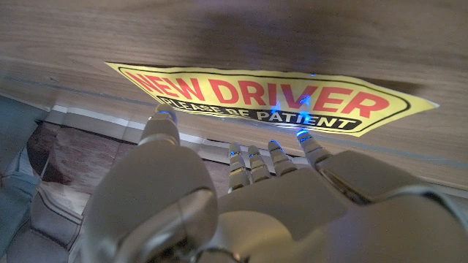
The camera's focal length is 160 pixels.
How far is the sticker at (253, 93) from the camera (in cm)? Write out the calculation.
True span: about 26.3 cm
Edge pixels: (126, 77), (410, 114)
Span in pixels = sqrt((410 - 126)^2 + (114 - 77)^2) = 286 px
Depth = focal length * true span / span in pixels = 160 * 26.3 / 286 = 14.7 cm
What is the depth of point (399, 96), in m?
0.098
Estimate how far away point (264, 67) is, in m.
0.114
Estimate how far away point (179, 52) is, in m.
0.122
